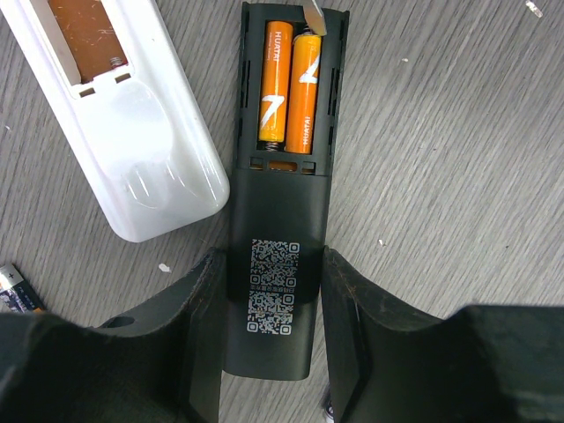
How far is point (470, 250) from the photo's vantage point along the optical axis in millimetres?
158

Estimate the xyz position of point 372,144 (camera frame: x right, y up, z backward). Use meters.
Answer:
(0.038, 0.029, -0.146)

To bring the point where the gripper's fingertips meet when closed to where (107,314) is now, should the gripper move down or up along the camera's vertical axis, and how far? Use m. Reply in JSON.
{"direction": "down", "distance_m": 0.028}

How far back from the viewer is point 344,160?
147 millimetres

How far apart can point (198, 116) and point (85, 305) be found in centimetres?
9.9

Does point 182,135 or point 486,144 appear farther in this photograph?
point 486,144

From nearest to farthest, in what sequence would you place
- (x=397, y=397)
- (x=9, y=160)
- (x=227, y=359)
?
(x=397, y=397) → (x=227, y=359) → (x=9, y=160)

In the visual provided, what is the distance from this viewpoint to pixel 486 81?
0.467ft

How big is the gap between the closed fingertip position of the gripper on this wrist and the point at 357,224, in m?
0.039

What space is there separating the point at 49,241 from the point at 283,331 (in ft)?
0.352

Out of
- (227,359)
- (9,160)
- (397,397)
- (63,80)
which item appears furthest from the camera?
(9,160)

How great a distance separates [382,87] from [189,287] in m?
0.108

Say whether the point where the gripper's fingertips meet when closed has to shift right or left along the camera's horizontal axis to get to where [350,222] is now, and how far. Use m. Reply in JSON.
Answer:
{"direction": "right", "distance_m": 0.033}

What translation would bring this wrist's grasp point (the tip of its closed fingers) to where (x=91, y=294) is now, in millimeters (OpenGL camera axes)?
(-83, -18, -5)

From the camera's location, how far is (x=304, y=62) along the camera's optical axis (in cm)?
12.4

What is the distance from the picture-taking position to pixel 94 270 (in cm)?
15.2

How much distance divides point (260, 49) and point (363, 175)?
0.214 ft

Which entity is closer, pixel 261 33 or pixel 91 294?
pixel 261 33

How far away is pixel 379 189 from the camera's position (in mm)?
150

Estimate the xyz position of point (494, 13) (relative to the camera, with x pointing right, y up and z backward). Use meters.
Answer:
(0.085, 0.080, -0.137)

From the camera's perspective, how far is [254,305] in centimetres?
10.0

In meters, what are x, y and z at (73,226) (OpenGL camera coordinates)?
(-0.090, -0.005, -0.147)

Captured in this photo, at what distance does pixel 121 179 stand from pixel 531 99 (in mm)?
169

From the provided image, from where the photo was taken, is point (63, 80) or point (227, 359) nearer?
point (227, 359)

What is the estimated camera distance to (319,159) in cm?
13.2

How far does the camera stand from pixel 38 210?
0.145m

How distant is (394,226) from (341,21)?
86 millimetres
